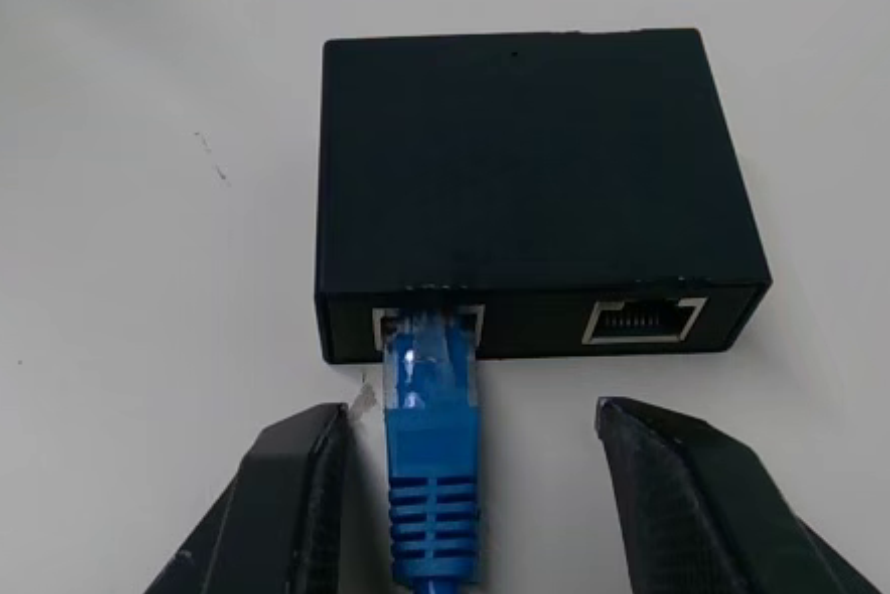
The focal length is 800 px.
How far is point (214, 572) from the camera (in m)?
0.066
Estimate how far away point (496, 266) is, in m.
0.094
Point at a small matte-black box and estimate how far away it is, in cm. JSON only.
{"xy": [540, 186], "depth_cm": 10.0}
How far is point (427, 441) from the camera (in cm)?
9.4
